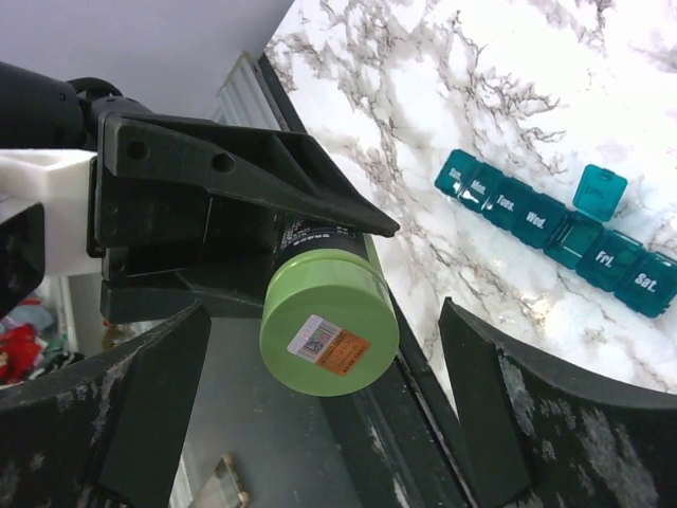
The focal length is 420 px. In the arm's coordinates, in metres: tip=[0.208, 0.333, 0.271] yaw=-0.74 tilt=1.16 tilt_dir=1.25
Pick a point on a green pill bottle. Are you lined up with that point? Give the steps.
Green pill bottle: at (330, 330)
Where the gripper would land if it went straight down: (324, 311)
Gap right in the picture ≈ 0.006 m
Gap up in the picture ≈ -0.007 m
Picture right, in the arm's axes = (cos(yaw), sin(yaw)) = (cos(-0.74), sin(-0.74)) = (0.738, -0.674)
Picture up, in the arm's axes = (-sin(yaw), cos(yaw)) = (0.674, 0.738)
Move = gap right × picture right + gap up × picture up = 0.006 × (0.738, -0.674) + (-0.007) × (0.674, 0.738) = (0.000, -0.009) m
Target = tip + move = (0.208, 0.333) + (0.000, -0.009) = (0.208, 0.324) m
Distance to move = √(0.000² + (-0.009)²) = 0.009 m
Lined up (within 0.02 m)? 0.009 < 0.02, so yes
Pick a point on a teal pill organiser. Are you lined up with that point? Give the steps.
Teal pill organiser: at (480, 187)
Where the gripper would land if it went straight down: (324, 311)
Gap right in the picture ≈ -0.040 m, ignoring height (the point only appears right of the landing spot because of the viewpoint)
Gap up in the picture ≈ 0.102 m
Picture right, in the arm's axes = (cos(yaw), sin(yaw)) = (cos(-0.74), sin(-0.74)) = (0.738, -0.674)
Picture up, in the arm's axes = (-sin(yaw), cos(yaw)) = (0.674, 0.738)
Move = gap right × picture right + gap up × picture up = -0.040 × (0.738, -0.674) + 0.102 × (0.674, 0.738) = (0.039, 0.102) m
Target = tip + move = (0.208, 0.333) + (0.039, 0.102) = (0.247, 0.435) m
Distance to move = √(0.039² + 0.102²) = 0.109 m
Lined up (within 0.02 m)? 0.109 ≥ 0.02, so no
